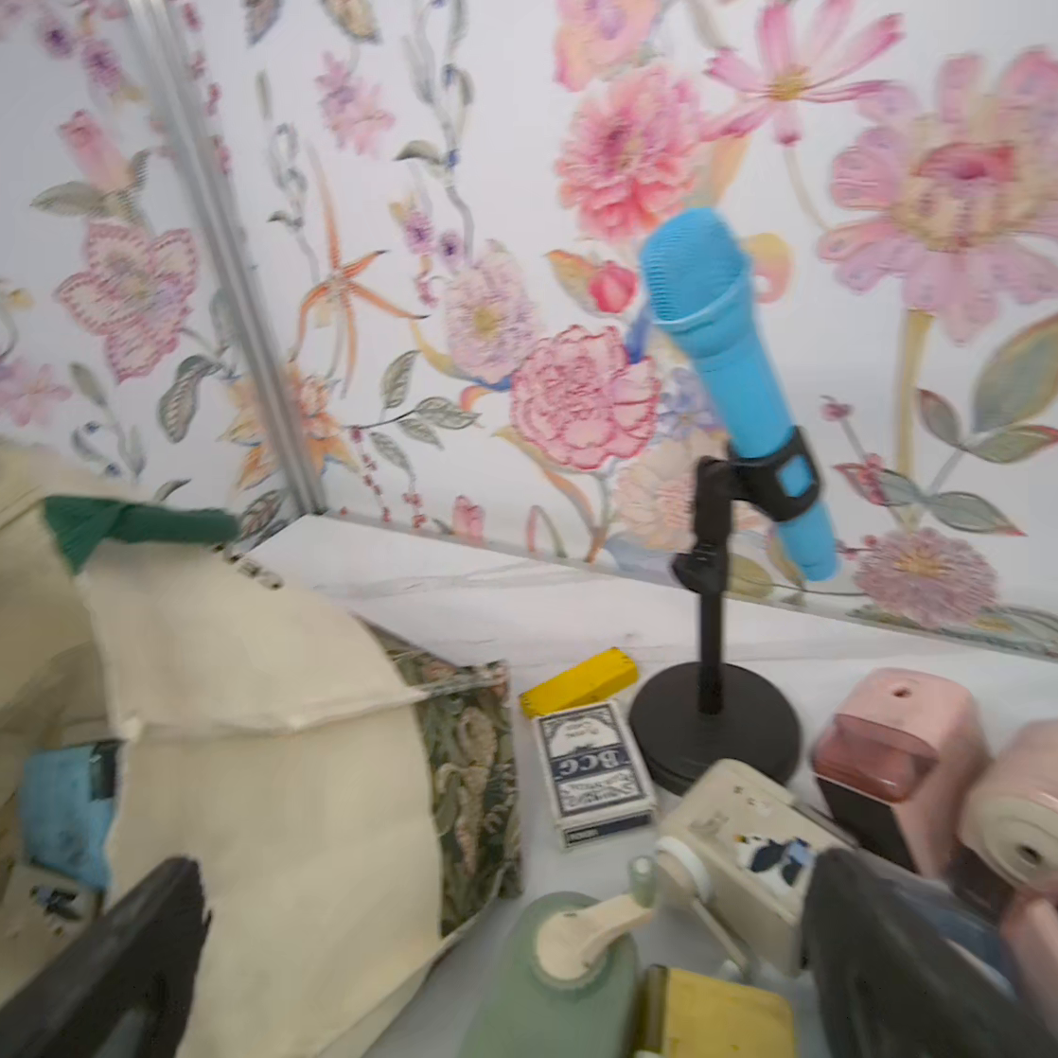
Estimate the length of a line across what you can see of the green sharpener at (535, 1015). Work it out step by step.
Actual span ≈ 6.1 cm
Edges: (479, 1008), (631, 1027)
Span in the image = √((631 - 479)² + (1027 - 1008)²) = 153 px
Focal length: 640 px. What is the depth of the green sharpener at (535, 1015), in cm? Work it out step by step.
Depth = focal length × actual span / span in the image = 640 × 6.1 / 153 = 25.5 cm
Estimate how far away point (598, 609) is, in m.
0.573
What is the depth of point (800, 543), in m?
0.373
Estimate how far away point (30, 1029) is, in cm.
6.0
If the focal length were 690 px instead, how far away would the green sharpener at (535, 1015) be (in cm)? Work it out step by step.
Depth = focal length × actual span / span in the image = 690 × 6.1 / 153 = 27.5 cm
